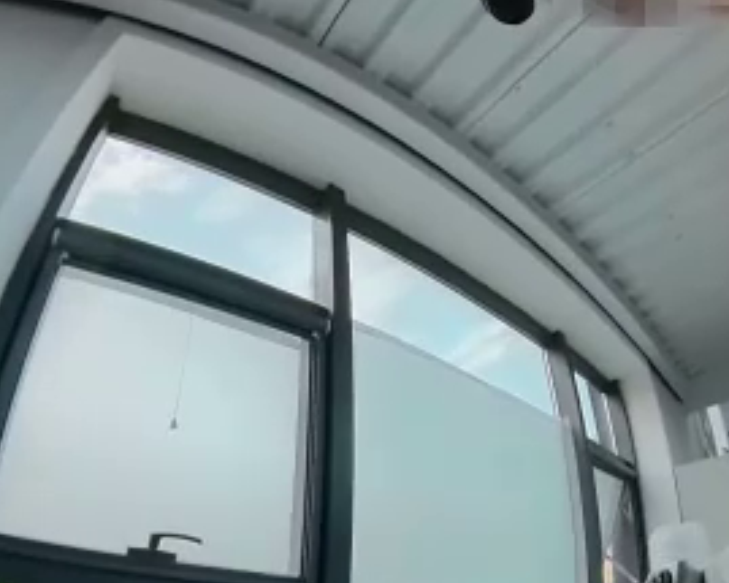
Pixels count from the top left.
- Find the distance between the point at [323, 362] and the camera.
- From the lens, the point at [323, 362] is about 1.263 meters away.
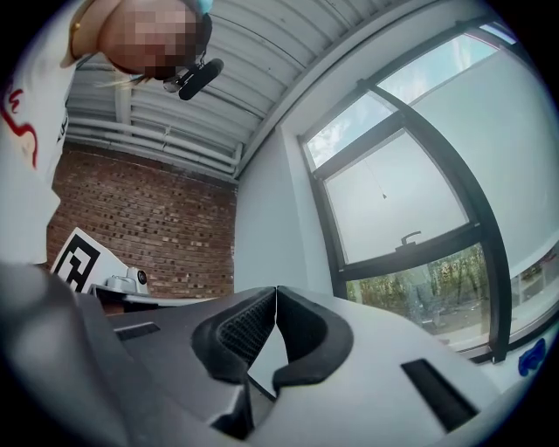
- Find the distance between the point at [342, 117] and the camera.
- From the lens, the point at [342, 117] is about 1.051 meters away.
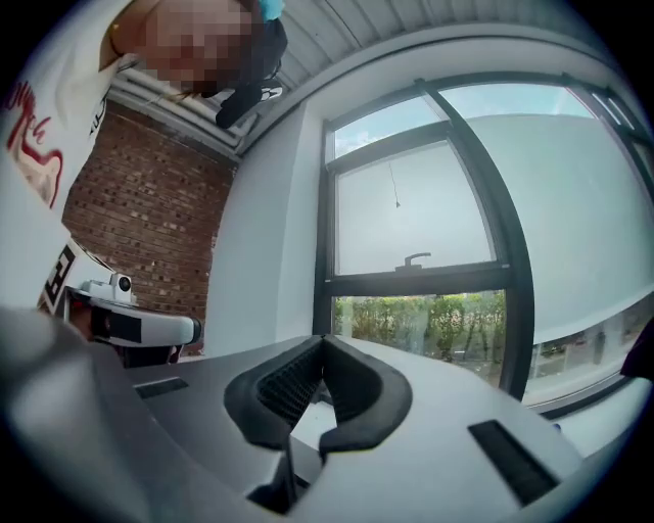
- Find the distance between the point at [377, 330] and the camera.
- From the lens, the point at [377, 330] is about 0.729 meters away.
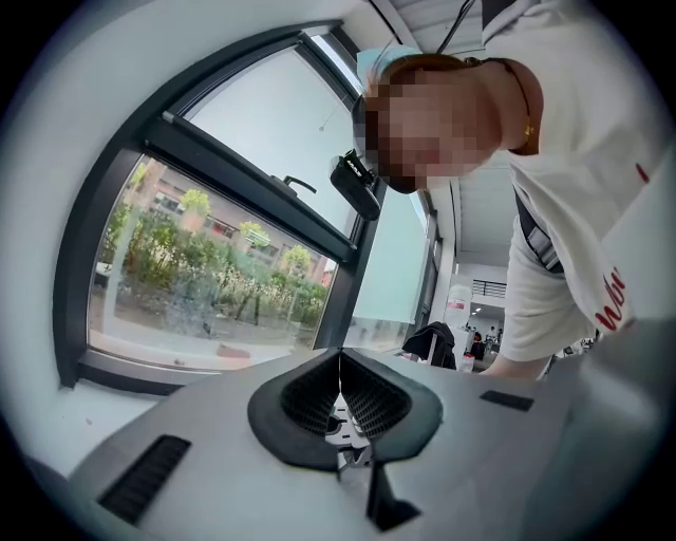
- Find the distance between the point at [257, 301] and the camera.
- From the lens, the point at [257, 301] is about 0.542 meters away.
